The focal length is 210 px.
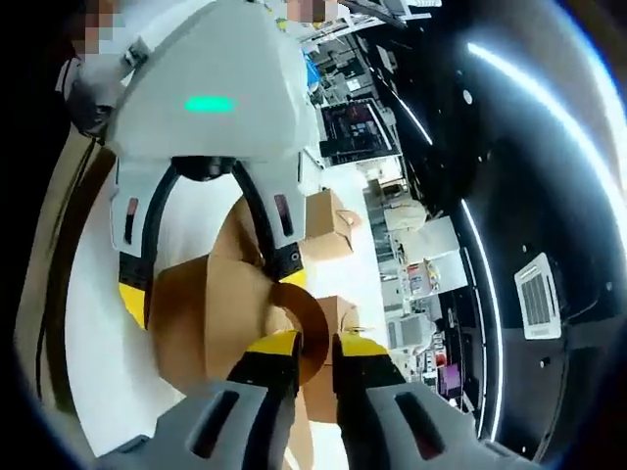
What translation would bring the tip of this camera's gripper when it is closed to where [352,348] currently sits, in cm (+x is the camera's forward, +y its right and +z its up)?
(-4.2, 0.5, 0.2)

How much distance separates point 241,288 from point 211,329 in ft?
0.111

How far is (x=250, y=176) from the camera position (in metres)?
0.105

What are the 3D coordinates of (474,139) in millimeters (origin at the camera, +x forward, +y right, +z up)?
(2281, 2499, 1532)

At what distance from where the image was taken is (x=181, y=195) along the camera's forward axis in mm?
181

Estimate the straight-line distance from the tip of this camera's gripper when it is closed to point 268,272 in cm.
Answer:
5.5

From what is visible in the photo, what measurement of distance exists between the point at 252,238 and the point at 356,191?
1040 mm

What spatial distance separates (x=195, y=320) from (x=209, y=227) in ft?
0.448

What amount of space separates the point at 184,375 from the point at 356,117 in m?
0.821

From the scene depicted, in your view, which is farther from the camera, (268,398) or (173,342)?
(173,342)

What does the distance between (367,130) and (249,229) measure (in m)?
0.643

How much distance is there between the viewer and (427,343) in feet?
6.920

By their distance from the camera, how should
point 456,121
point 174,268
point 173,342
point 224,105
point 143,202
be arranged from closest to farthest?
point 224,105 → point 143,202 → point 173,342 → point 174,268 → point 456,121

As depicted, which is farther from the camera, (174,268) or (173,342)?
(174,268)

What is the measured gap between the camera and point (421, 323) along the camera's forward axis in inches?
88.76

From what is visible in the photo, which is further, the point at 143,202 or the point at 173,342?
the point at 173,342

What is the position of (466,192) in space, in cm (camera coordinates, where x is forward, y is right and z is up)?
(313.4, 287.7, 83.6)

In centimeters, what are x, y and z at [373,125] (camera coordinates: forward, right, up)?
(63.1, 19.8, 38.8)

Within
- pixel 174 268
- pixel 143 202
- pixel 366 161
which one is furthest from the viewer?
pixel 366 161

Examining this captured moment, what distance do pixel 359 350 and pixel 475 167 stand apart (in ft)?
12.567

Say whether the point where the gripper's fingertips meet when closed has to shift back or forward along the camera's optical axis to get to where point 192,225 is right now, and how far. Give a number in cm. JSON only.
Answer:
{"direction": "forward", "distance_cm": 6.1}

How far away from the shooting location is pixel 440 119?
3041mm

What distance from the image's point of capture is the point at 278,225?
0.124 metres

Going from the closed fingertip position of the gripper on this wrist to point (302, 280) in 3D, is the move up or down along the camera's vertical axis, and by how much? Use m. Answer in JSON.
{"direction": "up", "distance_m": 0.022}

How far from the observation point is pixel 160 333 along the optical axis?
110mm

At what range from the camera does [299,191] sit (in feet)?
0.397

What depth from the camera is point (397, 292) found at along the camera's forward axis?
2.973 metres
